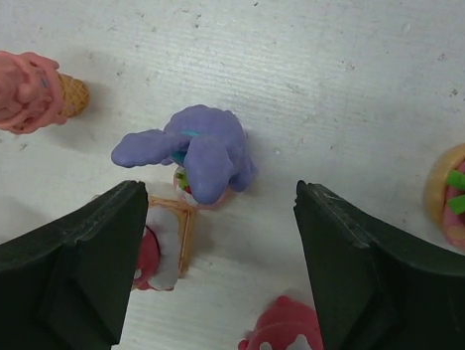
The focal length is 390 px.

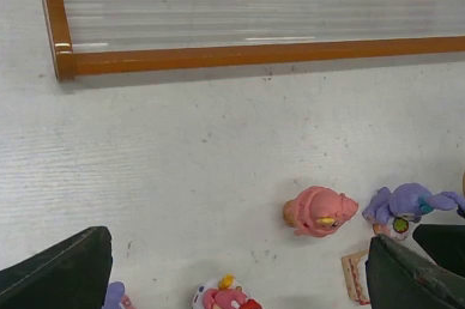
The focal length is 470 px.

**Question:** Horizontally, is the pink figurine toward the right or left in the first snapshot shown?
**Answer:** Left.

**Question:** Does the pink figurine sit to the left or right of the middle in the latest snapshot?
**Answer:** Right.

